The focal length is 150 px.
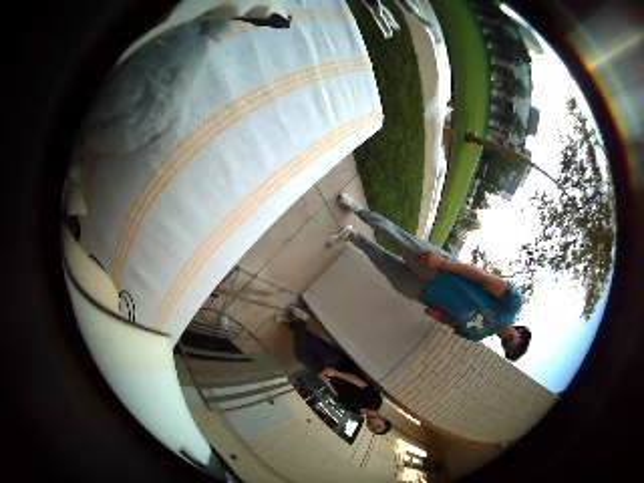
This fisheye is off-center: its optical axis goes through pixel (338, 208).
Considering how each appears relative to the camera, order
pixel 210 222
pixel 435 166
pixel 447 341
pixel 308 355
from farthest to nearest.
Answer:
pixel 435 166 > pixel 308 355 > pixel 447 341 > pixel 210 222

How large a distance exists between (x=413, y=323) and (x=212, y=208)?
1.47m

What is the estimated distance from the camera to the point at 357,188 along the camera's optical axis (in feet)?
4.50

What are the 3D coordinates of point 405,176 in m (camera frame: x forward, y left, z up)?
(1.927, -0.974, 0.658)

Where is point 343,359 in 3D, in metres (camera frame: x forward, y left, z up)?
(1.106, -0.072, -1.271)

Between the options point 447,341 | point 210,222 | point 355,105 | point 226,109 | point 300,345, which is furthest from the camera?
point 300,345

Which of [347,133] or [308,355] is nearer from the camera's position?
[347,133]

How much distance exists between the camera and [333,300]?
139.5 centimetres

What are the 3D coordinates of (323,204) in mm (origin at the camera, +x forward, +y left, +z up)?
(1188, 99, 151)

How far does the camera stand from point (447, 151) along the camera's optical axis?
11.645ft

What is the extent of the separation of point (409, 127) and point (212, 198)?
204.6 centimetres

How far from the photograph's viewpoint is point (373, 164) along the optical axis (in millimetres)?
1360

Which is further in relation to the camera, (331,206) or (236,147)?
(331,206)

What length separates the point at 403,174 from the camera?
187.0 cm

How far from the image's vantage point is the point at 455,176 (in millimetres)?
3722

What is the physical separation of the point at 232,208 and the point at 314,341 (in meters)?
1.70

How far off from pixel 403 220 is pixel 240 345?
3123mm

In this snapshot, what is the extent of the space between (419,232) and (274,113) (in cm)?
423.3

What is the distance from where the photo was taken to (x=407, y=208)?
2.51m

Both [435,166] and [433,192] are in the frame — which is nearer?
[435,166]

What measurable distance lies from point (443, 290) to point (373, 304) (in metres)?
0.75

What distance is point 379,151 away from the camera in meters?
1.34

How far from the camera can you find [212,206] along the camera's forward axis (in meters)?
0.09
